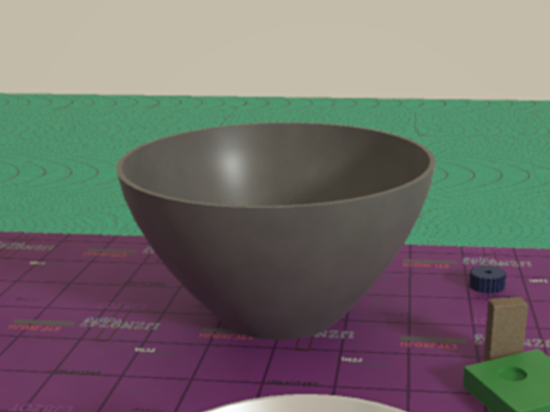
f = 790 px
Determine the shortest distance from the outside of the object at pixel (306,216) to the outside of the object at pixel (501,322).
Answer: Approximately 3 inches
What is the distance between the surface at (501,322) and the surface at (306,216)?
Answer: Approximately 7 inches
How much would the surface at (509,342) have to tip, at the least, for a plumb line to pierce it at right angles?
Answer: Approximately 90 degrees
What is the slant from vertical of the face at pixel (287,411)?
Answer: Approximately 27 degrees
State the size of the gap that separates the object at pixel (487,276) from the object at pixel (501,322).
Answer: Approximately 4 inches
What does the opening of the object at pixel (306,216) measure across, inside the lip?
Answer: Approximately 9 inches
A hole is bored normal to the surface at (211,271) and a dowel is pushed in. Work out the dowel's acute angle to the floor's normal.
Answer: Approximately 64 degrees
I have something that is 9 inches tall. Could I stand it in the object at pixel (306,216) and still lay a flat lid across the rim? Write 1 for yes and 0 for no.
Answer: 0
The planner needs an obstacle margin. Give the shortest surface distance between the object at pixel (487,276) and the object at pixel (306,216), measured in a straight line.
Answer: Approximately 4 inches
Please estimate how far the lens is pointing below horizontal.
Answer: Approximately 19 degrees
